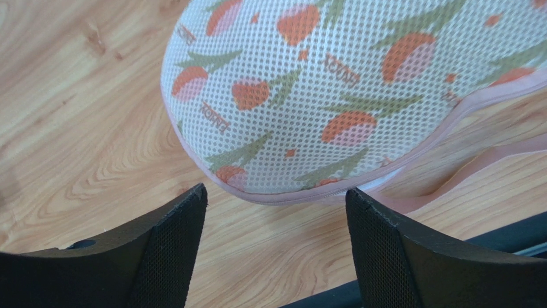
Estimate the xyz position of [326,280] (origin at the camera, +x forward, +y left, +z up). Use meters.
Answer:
(0.216, -0.041, -0.096)

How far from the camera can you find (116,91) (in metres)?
0.266

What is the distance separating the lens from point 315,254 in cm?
21.8

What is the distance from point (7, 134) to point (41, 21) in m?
0.123

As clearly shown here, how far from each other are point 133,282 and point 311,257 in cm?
16.6

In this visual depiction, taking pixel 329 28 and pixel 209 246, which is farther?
pixel 209 246

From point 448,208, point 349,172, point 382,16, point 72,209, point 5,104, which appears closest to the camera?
point 382,16

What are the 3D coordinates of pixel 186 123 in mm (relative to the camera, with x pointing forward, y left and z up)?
(179, 55, 19)

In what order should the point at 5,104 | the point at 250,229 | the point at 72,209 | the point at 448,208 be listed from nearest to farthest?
the point at 448,208 → the point at 250,229 → the point at 72,209 → the point at 5,104

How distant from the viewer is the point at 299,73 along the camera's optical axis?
0.508 ft

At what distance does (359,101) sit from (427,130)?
0.040 m

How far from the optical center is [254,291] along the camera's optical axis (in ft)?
0.761

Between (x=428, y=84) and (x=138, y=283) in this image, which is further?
(x=428, y=84)

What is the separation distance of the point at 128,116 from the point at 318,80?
7.53 inches

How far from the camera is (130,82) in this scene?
0.857ft

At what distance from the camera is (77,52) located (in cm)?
27.7

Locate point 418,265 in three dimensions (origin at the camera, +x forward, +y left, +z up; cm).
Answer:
(7.2, -3.7, -2.9)

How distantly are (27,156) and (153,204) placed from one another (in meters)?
0.158

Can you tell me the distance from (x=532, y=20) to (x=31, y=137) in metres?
0.411

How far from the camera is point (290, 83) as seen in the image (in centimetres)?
15.7

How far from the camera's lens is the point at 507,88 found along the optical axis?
14.8cm

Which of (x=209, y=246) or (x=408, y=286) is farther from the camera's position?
(x=209, y=246)

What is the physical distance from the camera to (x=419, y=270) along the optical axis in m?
0.071
